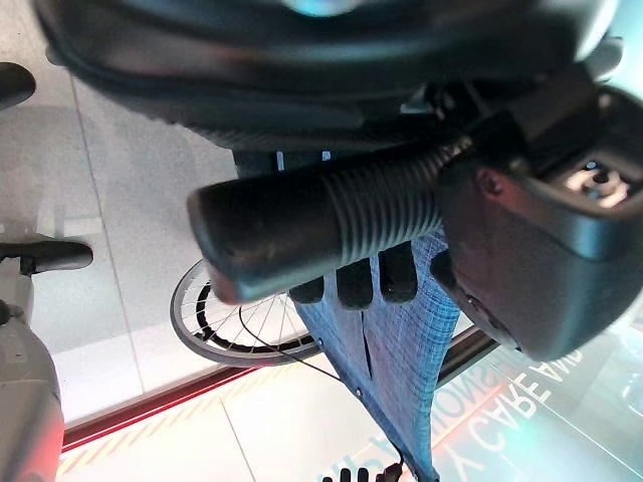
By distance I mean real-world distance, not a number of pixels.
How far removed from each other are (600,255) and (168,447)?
3.907ft

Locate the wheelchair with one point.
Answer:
[204,335]

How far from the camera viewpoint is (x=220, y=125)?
0.200 feet

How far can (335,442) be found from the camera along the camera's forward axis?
37.43 inches

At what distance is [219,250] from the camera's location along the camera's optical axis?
6.5 centimetres

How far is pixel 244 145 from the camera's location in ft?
0.239

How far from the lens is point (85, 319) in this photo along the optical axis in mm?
777

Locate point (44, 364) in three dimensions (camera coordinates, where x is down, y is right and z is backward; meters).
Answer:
(0.130, -0.340, -0.347)

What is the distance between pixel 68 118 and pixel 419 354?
0.776 metres

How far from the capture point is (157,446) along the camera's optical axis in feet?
3.012

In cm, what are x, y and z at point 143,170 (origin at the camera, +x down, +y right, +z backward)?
(-19.1, -45.3, -70.7)

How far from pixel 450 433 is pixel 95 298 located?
3.696ft

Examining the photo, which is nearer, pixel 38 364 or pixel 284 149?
pixel 284 149

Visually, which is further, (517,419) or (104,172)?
(517,419)

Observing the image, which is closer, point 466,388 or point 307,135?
point 307,135

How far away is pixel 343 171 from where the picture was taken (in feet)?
0.254

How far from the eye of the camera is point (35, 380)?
31.5 cm

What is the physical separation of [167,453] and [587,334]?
116.9 cm
